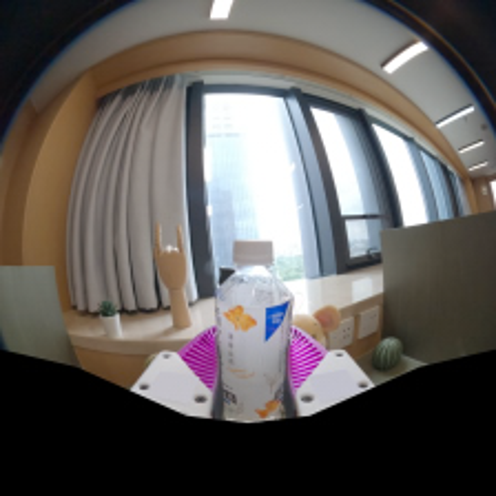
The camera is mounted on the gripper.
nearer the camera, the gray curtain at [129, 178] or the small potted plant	the small potted plant
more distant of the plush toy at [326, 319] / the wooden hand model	the wooden hand model
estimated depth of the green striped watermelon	34.9 centimeters
